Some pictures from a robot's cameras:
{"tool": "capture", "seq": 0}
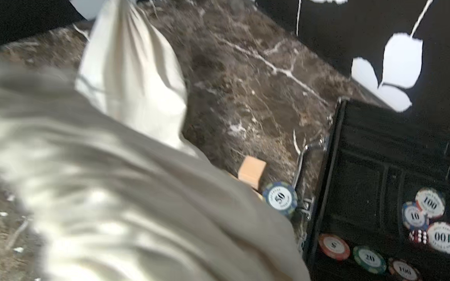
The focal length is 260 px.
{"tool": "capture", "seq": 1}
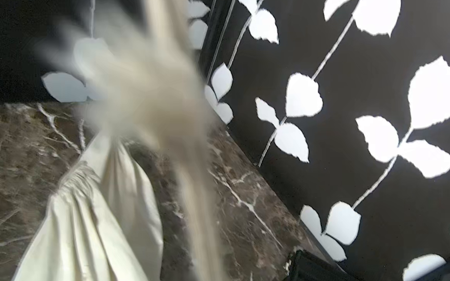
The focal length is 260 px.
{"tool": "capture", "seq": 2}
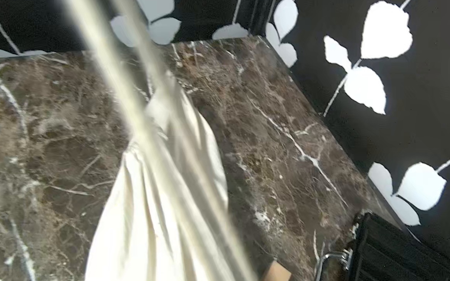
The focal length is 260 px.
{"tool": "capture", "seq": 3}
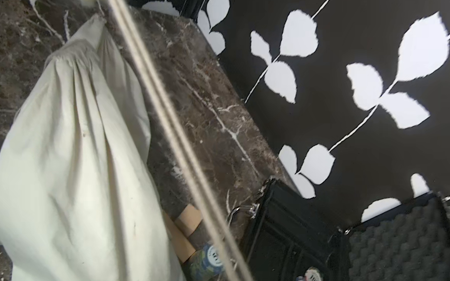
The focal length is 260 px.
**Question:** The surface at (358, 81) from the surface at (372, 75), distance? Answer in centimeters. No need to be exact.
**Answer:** approx 3 cm

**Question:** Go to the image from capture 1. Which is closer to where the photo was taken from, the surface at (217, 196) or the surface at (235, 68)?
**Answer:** the surface at (217, 196)

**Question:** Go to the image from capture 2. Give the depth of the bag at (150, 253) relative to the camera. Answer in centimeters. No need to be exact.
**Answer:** It's 23 cm away.

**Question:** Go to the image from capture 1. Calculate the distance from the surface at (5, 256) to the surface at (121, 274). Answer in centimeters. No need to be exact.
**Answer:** Estimated: 21 cm.

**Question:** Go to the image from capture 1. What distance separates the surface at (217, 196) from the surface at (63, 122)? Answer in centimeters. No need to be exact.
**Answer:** Roughly 31 cm.

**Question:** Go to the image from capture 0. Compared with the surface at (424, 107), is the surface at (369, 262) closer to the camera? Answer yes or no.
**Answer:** yes

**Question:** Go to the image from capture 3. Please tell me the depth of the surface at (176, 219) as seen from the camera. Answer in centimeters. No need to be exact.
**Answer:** The surface at (176, 219) sits about 41 cm away.

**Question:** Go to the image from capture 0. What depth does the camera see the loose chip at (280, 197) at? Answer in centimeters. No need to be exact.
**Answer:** Approximately 28 cm.

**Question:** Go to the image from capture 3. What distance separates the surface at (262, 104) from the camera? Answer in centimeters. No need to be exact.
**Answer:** Approximately 67 cm.

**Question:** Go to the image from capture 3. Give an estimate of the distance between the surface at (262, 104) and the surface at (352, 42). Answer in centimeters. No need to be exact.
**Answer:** I get 26 cm.

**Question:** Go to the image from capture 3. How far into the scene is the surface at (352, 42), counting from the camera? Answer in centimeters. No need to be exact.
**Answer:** The surface at (352, 42) sits about 47 cm away.

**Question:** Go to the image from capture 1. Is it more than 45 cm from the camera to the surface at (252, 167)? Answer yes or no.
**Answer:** yes

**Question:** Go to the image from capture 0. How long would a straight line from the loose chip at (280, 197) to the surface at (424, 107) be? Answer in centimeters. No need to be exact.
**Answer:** I'd say 34 cm.

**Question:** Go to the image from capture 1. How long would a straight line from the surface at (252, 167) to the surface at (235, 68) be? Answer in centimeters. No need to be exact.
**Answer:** Best guess: 25 cm.

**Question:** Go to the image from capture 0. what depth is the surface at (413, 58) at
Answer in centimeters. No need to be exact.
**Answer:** It's roughly 39 cm from the lens.

